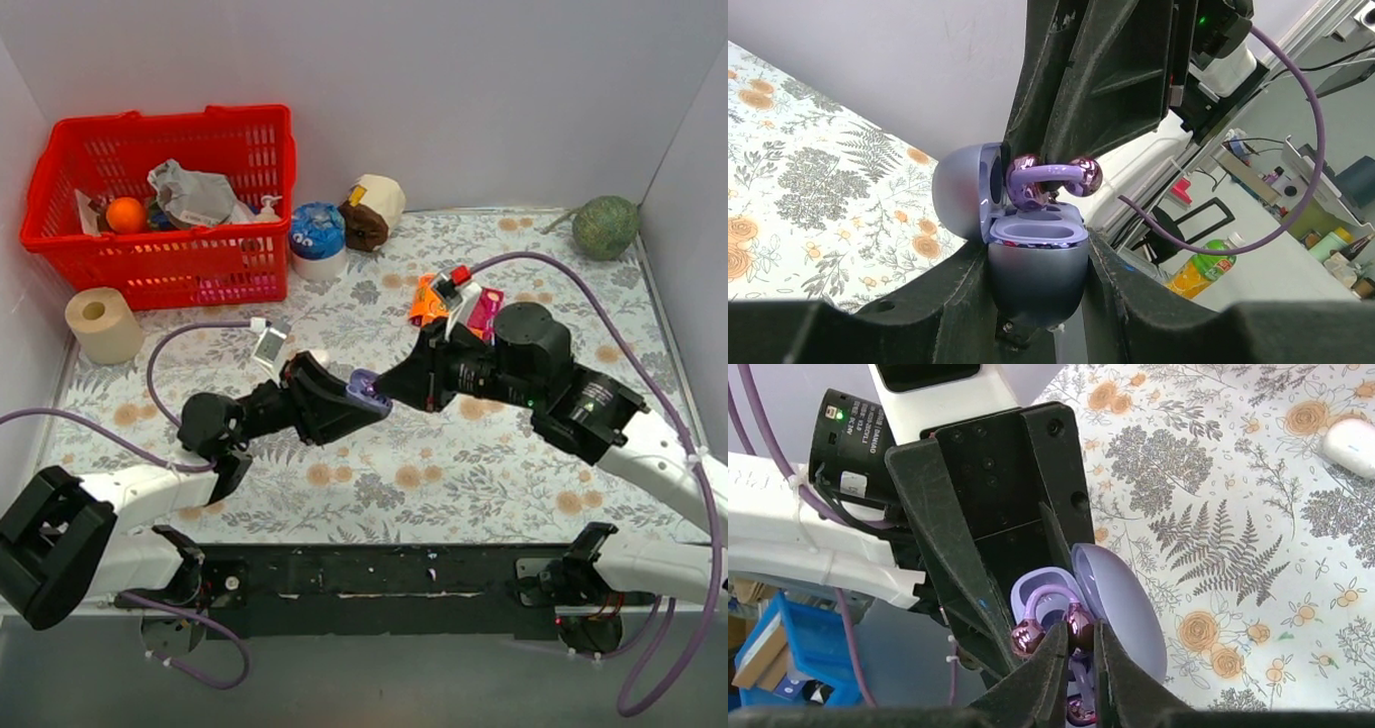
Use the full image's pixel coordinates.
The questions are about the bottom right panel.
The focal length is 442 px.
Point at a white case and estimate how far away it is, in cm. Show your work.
Pixel: (1363, 448)
Edge pixels: (1351, 471), (1374, 425)
Span in pixels = √((1374 − 1351)² + (471 − 425)²) = 51 px
Actual span ≈ 4.3 cm
Distance = focal length × actual span / span in pixels = 442 × 4.3 / 51 = 37.3 cm
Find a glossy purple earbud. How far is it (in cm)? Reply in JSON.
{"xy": [1028, 637], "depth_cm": 14.6}
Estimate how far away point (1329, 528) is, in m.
0.391
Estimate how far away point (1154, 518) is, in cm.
49.9
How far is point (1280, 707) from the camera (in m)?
0.369
